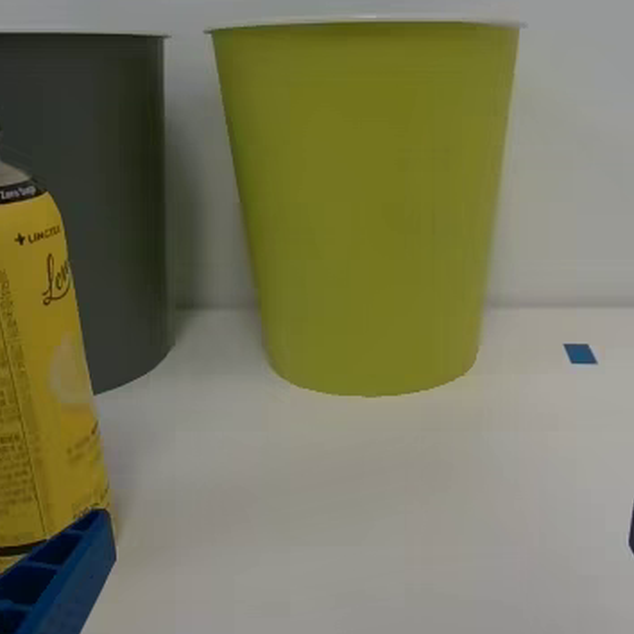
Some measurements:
the light green bin at [369, 203] measured width: 17.1 cm.
camera-nearest of the yellow bottle at [17, 362] and the gray bin at [81, 203]: The yellow bottle.
